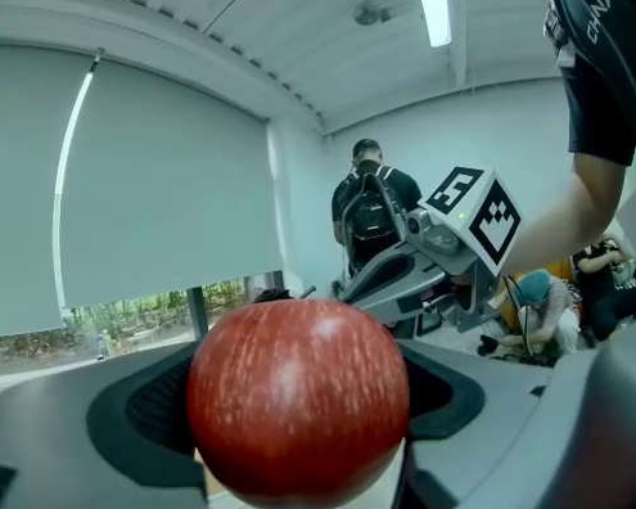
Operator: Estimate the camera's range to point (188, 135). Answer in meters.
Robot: 1.23
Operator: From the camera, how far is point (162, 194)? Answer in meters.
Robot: 1.08
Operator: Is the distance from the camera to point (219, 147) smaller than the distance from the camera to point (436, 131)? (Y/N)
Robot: Y
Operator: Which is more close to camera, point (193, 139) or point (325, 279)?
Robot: point (193, 139)
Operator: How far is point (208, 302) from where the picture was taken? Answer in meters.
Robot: 1.51
